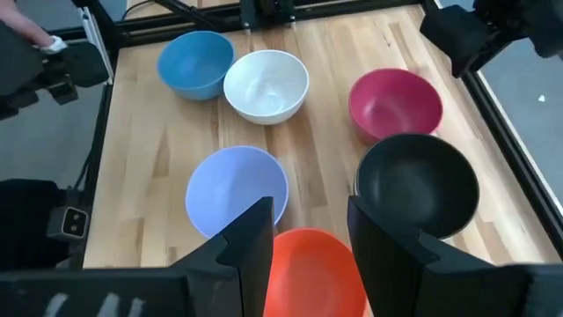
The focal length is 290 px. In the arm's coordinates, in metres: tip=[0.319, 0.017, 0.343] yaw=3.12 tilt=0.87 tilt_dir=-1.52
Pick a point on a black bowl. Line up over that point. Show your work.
Black bowl: at (417, 185)
Spot straight below the gripper: (311, 287)
Offset right in the picture ≈ 0.164 m
Offset up in the picture ≈ 0.139 m
Picture right, in the arm's axes = (cos(yaw), sin(yaw)) = (cos(3.12), sin(3.12)) = (-1.000, 0.022)
Picture up, in the arm's axes = (-sin(yaw), cos(yaw)) = (-0.022, -1.000)
Move = offset right × picture right + offset up × picture up = 0.164 × (-1.000, 0.022) + 0.139 × (-0.022, -1.000) = (-0.167, -0.135) m
Target = tip + move = (0.319, 0.017) + (-0.167, -0.135) = (0.152, -0.118) m
Length of the move = √((-0.167)² + (-0.135)²) = 0.215 m
Lined up to begin with (within 0.02 m)? 0.215 ≥ 0.02, so no
